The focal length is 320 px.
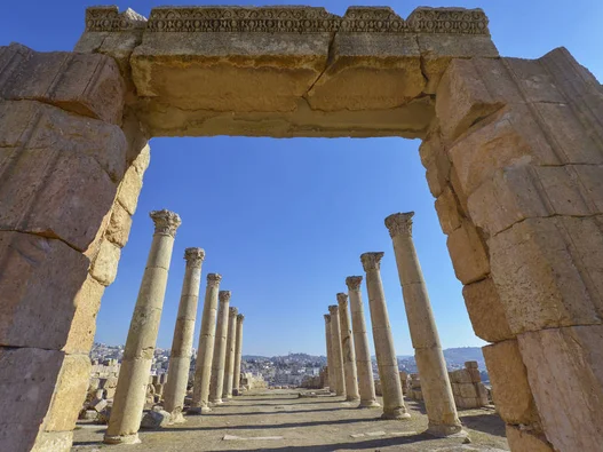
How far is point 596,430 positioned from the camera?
194cm

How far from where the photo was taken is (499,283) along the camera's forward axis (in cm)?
261

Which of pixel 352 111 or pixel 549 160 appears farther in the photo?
pixel 352 111

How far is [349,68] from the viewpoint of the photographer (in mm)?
3358

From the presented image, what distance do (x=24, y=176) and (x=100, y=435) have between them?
9.37 meters

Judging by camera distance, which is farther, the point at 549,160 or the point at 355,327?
the point at 355,327

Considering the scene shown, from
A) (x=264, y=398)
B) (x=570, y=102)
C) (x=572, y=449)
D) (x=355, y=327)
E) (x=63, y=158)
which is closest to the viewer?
(x=572, y=449)

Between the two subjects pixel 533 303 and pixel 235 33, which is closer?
pixel 533 303

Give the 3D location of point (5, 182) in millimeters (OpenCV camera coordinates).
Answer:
(-2275, -333, 2379)

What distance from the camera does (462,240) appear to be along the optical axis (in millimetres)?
3503

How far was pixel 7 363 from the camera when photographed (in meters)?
1.91

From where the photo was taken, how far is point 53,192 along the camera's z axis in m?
2.37

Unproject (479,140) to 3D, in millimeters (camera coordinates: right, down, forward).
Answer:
(1605, -774, 2981)

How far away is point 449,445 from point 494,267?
6.86 m

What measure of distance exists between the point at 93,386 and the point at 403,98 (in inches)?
735

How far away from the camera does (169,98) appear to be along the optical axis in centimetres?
359

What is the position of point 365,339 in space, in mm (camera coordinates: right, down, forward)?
(3189, 5692, 16336)

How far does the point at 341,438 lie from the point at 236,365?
20.1 metres

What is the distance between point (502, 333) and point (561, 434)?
3.17ft

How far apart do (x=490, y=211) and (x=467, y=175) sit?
0.45 meters

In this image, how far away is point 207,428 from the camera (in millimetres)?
10331

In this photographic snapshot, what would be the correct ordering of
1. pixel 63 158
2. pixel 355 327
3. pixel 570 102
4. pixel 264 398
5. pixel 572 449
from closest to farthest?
pixel 572 449, pixel 63 158, pixel 570 102, pixel 355 327, pixel 264 398

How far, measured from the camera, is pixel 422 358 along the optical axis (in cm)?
962
